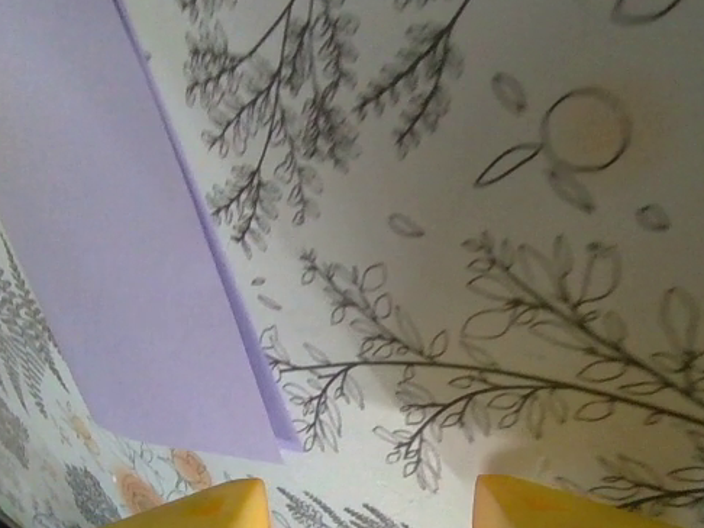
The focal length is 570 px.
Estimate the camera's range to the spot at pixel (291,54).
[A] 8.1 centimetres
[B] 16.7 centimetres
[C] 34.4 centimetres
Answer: A
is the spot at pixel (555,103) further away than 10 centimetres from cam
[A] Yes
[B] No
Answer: B
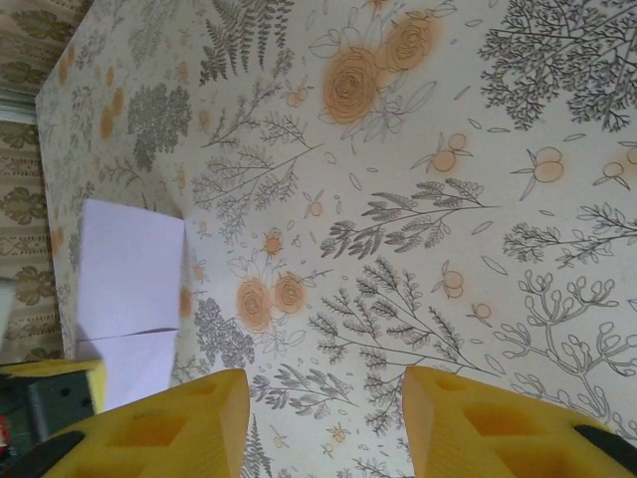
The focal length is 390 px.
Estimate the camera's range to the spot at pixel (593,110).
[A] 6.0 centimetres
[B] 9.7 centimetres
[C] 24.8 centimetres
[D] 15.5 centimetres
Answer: D
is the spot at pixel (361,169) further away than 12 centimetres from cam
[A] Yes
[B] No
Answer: A
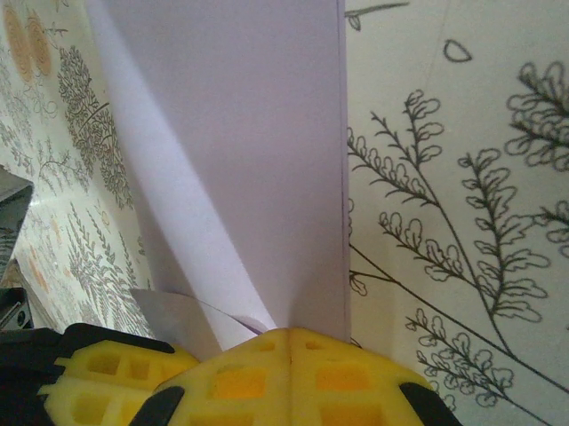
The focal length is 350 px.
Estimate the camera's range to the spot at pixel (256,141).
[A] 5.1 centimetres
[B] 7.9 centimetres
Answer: B
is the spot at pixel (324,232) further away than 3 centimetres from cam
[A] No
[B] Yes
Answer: B
